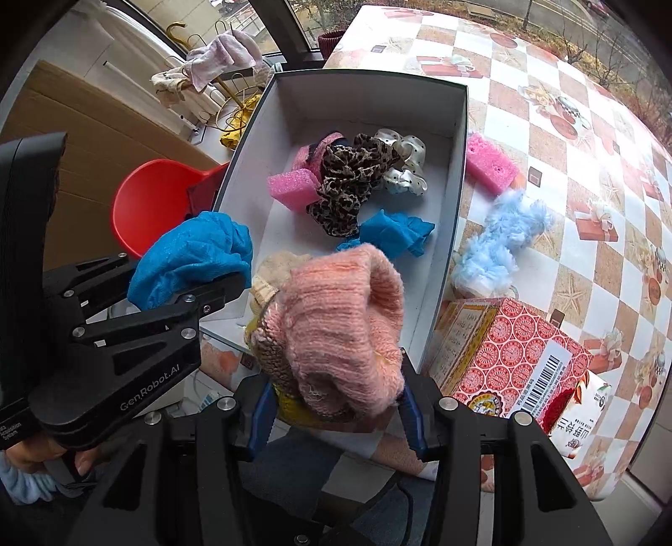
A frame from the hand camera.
If the fluffy blue duster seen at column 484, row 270 were moved halfway toward the pink knitted hat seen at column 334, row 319, would it then be right of the pink knitted hat in the camera's view? Return JSON.
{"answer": "yes"}
If someone accidentally deleted half the image and the fluffy blue duster vanished, which half went, left or right? Return JSON.
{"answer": "right"}
If someone wrongly assumed the pink knitted hat and the fluffy blue duster were equally far from the camera, would they underestimate or overestimate how big the pink knitted hat is compared with the fluffy blue duster? Return JSON.
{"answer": "overestimate"}
